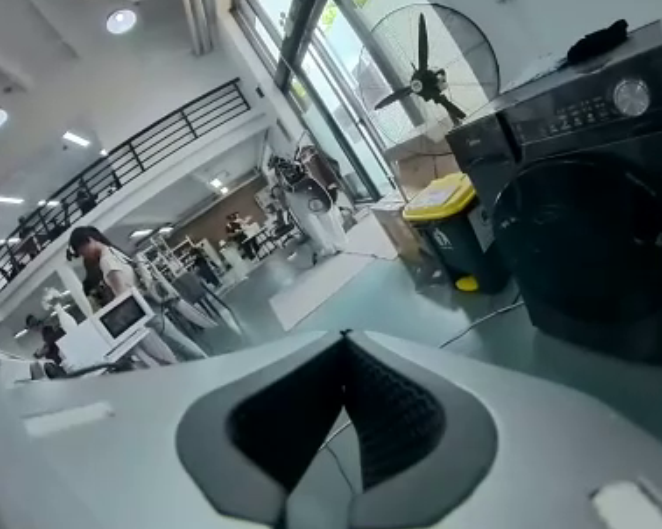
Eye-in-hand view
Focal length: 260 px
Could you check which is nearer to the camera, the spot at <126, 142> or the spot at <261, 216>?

the spot at <126, 142>

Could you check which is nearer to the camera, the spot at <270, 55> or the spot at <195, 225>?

the spot at <270, 55>

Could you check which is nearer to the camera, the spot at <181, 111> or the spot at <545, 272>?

the spot at <545, 272>

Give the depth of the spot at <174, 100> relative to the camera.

4.31 m

